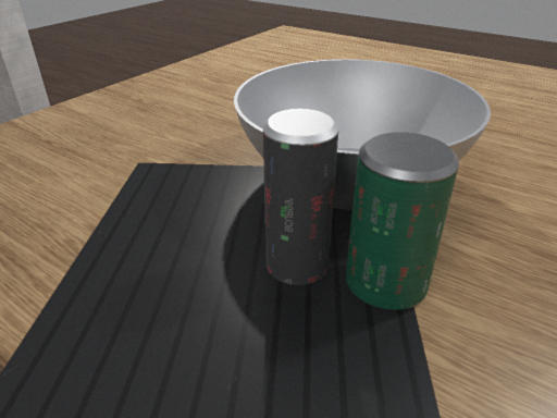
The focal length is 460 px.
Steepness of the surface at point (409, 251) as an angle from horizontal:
90°
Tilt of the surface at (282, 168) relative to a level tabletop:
90°
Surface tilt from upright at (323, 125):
89°
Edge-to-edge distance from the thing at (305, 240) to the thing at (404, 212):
0.015 m
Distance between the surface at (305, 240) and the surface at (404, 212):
0.080 m
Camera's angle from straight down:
55°
